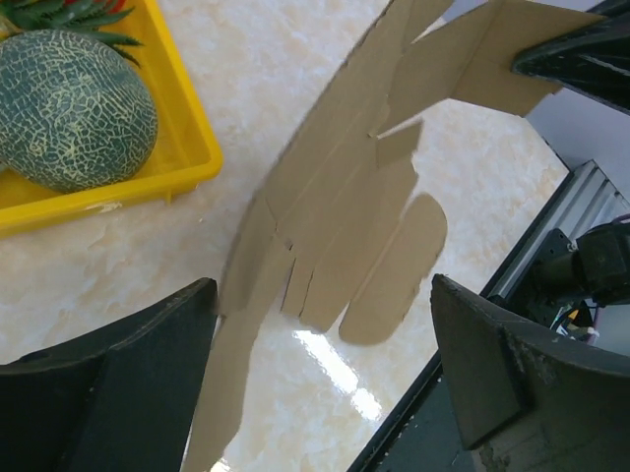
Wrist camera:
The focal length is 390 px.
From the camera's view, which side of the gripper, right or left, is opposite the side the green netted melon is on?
right

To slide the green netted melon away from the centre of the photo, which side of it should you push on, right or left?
right

